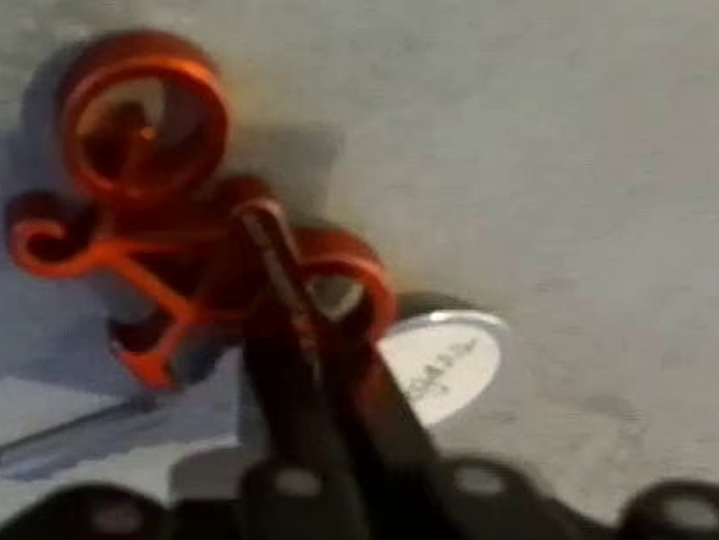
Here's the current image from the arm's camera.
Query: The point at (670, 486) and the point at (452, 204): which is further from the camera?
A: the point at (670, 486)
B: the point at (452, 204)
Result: B
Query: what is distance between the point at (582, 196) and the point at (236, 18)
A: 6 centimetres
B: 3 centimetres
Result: A
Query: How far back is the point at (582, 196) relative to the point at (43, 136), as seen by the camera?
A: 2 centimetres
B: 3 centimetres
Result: B
